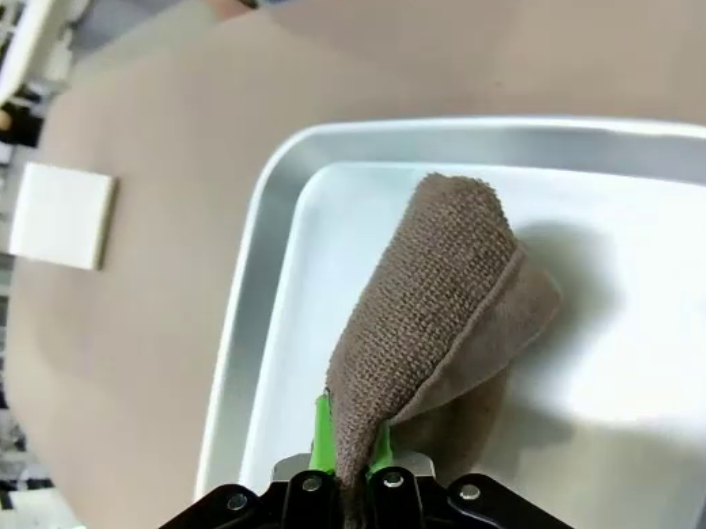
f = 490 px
Operator: How far does the camera sit from the surface at [262, 422]?
Robot: Estimated at 0.307 m.
Operator: how far is the surface at [693, 273] from the cloth @ [435, 288] in real life
Robot: 0.134 m
Operator: What is the true 3D distance from the tray @ [250, 337] to the surface at [686, 516]?
Robot: Straight line: 0.262 m.
Operator: Depth of the cloth @ [435, 288] from the viewer?
Robot: Approximately 0.112 m.
Operator: From where the camera is, is the tray @ [250, 337] the more distant one compared to the surface at [262, 525]? (Y/N)
Robot: Y
Operator: For this photo, is the surface at [431, 350] or the surface at [686, 516] closer to the camera?
Robot: the surface at [431, 350]
